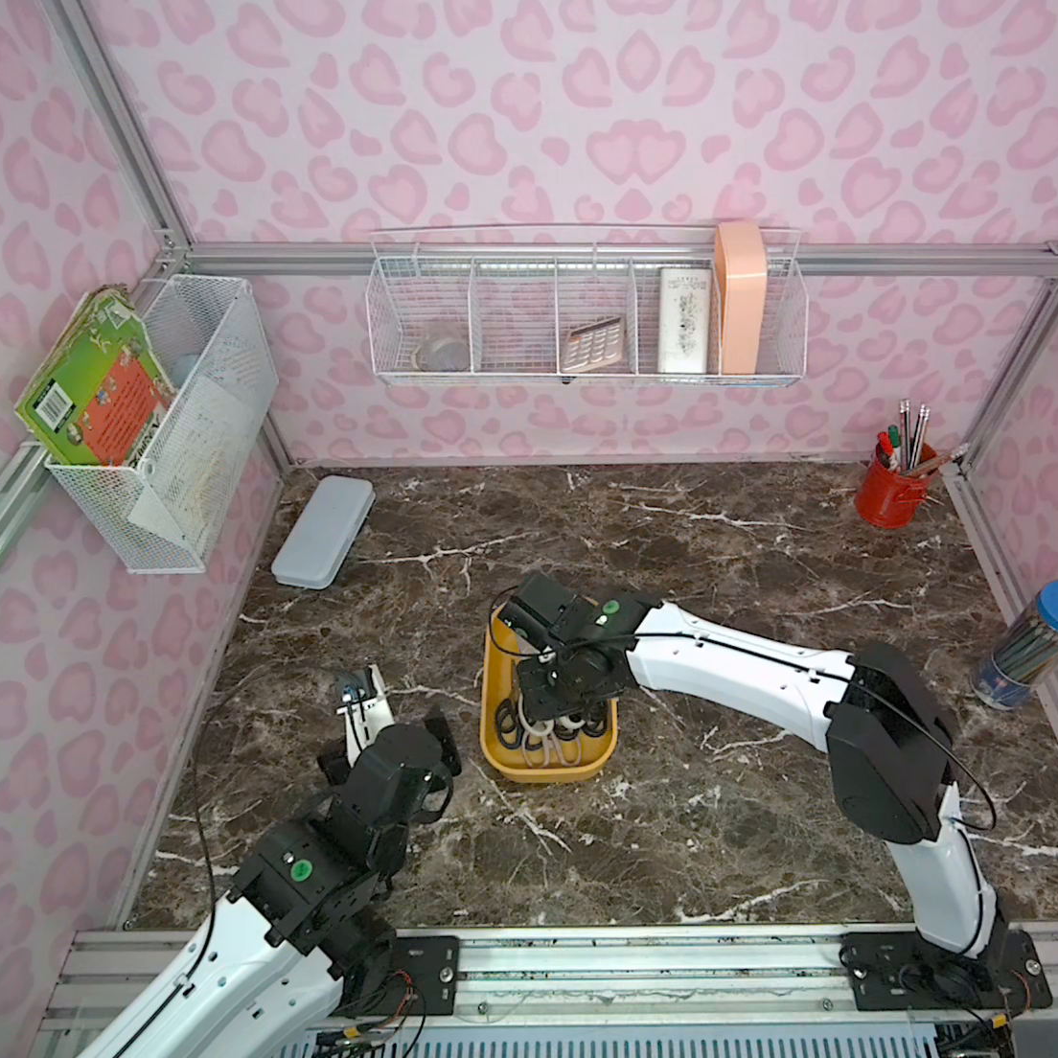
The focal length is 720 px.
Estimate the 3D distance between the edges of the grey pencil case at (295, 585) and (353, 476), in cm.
21.3
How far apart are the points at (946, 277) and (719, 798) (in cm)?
78.3
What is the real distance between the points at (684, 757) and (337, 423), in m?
0.786
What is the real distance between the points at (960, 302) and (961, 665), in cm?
52.4
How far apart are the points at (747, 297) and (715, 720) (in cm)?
53.1
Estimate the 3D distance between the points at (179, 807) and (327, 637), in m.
0.266
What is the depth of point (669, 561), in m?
1.102
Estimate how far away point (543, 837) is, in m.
0.845
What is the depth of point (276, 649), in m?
1.012
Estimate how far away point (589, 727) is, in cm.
91.4
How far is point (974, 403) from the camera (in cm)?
118.5
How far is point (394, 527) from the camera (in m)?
1.152
